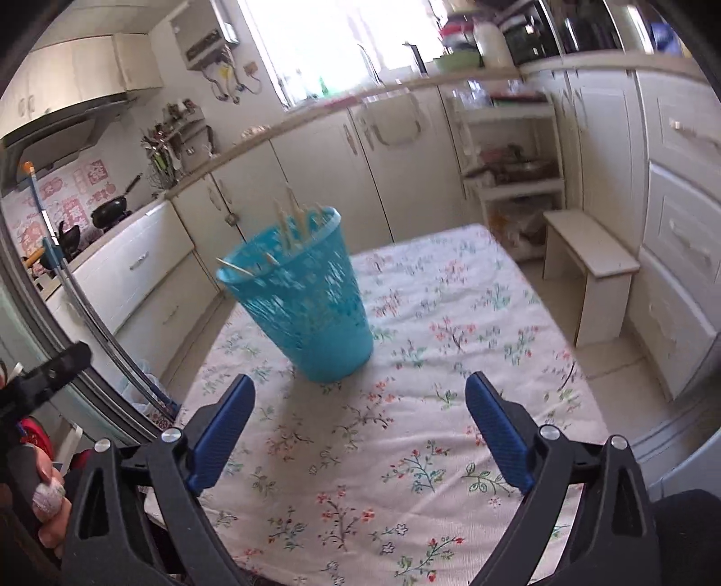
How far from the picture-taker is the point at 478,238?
1.385 feet

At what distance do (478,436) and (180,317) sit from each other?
4.912 feet

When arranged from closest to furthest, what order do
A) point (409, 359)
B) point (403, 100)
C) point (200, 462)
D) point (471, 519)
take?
point (200, 462) < point (471, 519) < point (409, 359) < point (403, 100)

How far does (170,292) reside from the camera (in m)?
1.196

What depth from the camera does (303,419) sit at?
0.883 feet

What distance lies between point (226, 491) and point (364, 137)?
1158mm

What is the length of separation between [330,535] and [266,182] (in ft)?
4.220

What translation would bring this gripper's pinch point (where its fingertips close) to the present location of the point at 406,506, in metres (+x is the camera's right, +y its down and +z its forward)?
(0.034, 0.118, 0.036)

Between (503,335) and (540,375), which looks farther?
(503,335)

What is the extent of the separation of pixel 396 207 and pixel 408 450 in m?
1.096

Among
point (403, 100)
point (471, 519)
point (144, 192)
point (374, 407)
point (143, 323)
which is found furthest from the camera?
point (144, 192)

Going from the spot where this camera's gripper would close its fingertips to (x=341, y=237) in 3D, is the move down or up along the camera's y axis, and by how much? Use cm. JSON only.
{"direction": "up", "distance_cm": 9.6}

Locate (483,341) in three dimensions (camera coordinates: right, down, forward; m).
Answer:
(0.129, 0.042, 0.269)

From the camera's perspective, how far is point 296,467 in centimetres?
22.3

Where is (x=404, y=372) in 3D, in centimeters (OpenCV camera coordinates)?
(4.5, 7.3, 27.7)

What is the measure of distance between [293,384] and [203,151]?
5.801 ft

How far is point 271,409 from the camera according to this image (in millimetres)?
292

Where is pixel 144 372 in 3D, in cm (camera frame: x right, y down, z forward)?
(-83.0, 27.3, 80.0)

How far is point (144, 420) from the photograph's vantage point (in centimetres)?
44.1

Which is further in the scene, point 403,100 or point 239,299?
point 403,100

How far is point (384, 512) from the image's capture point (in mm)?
166

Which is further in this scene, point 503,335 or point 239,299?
point 503,335

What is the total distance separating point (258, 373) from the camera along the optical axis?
349 millimetres

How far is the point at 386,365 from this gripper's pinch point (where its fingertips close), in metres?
0.170

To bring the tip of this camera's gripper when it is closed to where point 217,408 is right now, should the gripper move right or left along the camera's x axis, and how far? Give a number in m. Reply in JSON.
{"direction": "left", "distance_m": 0.051}

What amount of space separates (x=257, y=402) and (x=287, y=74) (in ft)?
5.895

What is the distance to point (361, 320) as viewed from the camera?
0.957 ft
